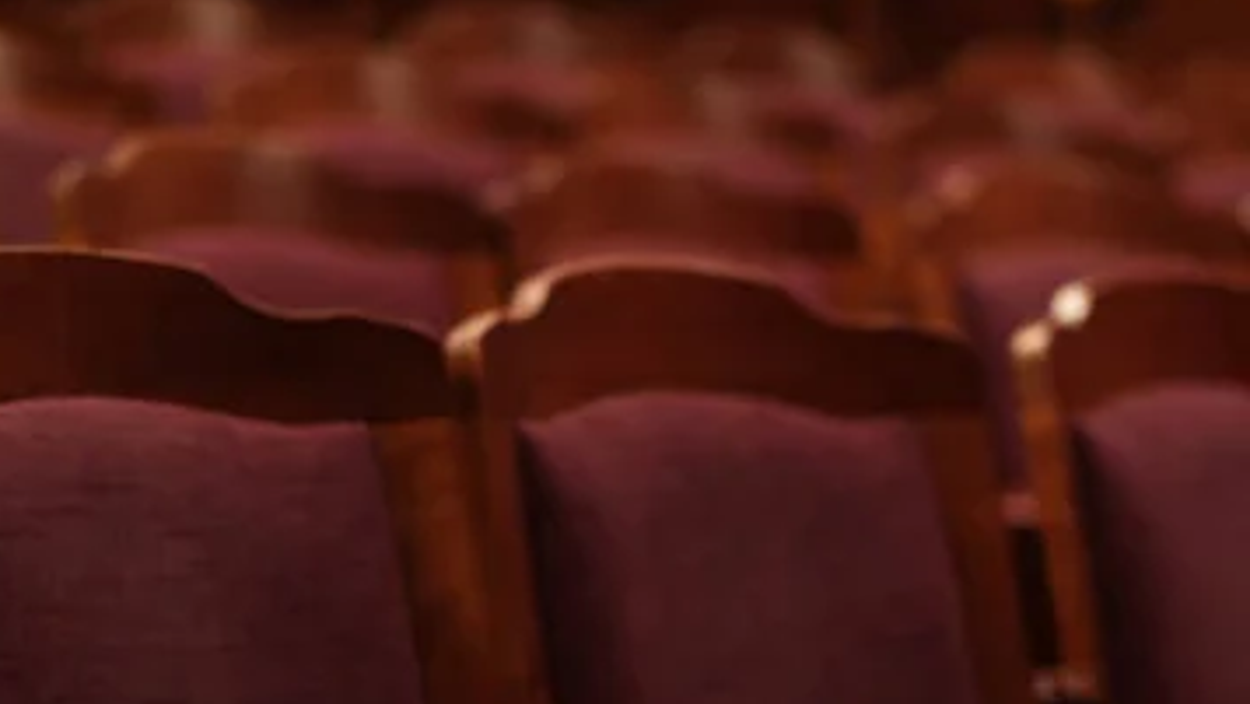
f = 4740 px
How far back from the lens is the curved wooden top rail at (702, 348)?
3.59 m.
Tell me how far into the scene the spot at (1083, 513) sits, measured from the camera.
3.85 m.
Is it more than 2 m from the camera to the spot at (68, 702)? (yes/no)
Yes.
how far is the spot at (1083, 513) from the curved wooden top rail at (702, 348) in real life
0.43 m.
So how far away from us is the spot at (800, 330) in this picture?
3.65 m.
Let me know the depth of the spot at (653, 516).
3.45 m.
The spot at (68, 702) from the spot at (653, 516), distance?
0.60 m.
